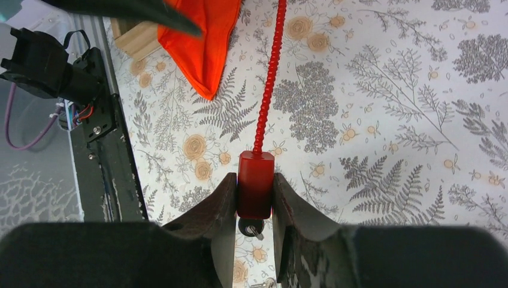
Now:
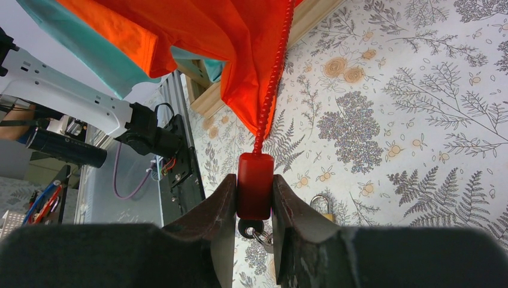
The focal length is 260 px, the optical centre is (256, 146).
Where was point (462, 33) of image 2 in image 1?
[430, 21]
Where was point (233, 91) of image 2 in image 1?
[174, 33]
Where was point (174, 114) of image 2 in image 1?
[89, 46]
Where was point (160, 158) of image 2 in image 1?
[70, 102]
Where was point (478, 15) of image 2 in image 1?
[448, 5]
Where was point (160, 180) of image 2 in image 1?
[71, 130]
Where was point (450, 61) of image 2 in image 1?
[415, 49]
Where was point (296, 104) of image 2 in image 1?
[251, 63]
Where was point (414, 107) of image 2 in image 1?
[375, 91]
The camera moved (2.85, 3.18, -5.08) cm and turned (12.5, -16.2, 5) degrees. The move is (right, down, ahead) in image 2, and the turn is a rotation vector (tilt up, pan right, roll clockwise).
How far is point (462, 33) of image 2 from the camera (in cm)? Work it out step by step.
Same point in image 1: (430, 21)
Lens distortion: small
Without the rotation = (430, 21) rotated by (-12.5, 16.2, -5) degrees = (526, 43)
Shift in x = 526 - 462 = 64 px
Pixels from centre = 526 - 256 = 270 px
Depth = (focal length × move right - pixels from centre × move ahead) / shift = (260 × 2.85 - 270 × (-5.08)) / 64 = (741 - (-1371.6)) / 64 = 2112.6 / 64 = 33.0 cm
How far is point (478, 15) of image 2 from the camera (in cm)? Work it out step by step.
Same point in image 1: (448, 5)
Lens distortion: small
Without the rotation = (448, 5) rotated by (-12.5, 16.2, -5) degrees = (546, 22)
Shift in x = 546 - 478 = 68 px
Pixels from centre = 546 - 256 = 290 px
Depth = (focal length × move right - pixels from centre × move ahead) / shift = (260 × 2.85 - 290 × (-5.08)) / 68 = (741 - (-1473.2)) / 68 = 2214.2 / 68 = 32.6 cm
